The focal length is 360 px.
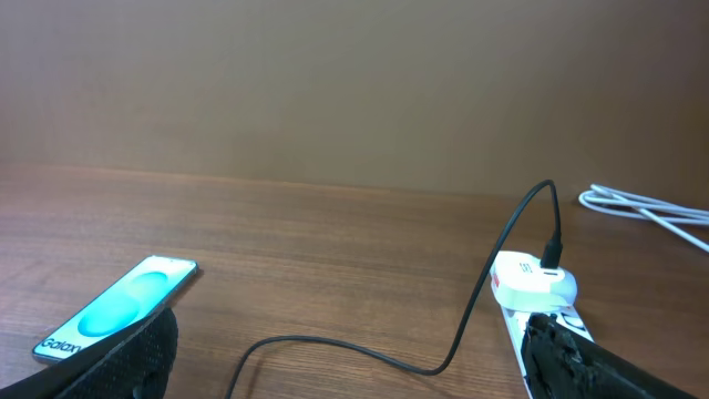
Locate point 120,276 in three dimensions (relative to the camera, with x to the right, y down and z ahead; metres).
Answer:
(-0.259, 0.088, 0.400)

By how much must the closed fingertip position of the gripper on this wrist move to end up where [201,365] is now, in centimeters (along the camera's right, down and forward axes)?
(-12.5, 10.5, 20.4)

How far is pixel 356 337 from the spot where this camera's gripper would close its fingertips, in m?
0.254

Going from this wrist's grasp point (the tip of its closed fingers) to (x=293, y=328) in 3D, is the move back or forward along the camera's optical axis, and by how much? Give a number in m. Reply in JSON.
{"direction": "forward", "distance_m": 0.244}

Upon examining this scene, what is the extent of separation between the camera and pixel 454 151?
0.603 m

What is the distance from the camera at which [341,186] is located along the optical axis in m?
0.648

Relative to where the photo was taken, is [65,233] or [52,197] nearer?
[65,233]

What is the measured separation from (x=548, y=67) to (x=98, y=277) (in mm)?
655

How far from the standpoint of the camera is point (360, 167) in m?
0.636

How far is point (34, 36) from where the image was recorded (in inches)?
23.54

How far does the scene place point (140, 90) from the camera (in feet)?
2.031

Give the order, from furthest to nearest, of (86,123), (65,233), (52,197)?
(86,123) > (52,197) > (65,233)

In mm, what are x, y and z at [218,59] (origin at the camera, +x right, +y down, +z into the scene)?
(-214, -226, 580)

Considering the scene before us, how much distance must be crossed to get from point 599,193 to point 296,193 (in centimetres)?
50.9

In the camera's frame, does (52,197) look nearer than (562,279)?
No

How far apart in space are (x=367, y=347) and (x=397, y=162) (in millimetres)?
367

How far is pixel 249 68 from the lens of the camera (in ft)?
1.906

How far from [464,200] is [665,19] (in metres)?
0.363

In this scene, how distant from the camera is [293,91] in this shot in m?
0.589

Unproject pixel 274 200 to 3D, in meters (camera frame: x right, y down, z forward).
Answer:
(-0.125, 0.003, 0.588)

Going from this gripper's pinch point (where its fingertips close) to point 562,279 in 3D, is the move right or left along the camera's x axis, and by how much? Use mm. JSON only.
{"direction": "right", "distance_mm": 192}

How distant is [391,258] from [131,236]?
0.346m

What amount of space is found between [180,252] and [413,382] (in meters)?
0.319

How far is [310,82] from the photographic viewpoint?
58.0 cm

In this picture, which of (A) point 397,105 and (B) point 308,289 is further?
(A) point 397,105

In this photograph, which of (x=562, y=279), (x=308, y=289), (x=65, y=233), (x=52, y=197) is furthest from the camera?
(x=52, y=197)

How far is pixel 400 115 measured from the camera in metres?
0.587
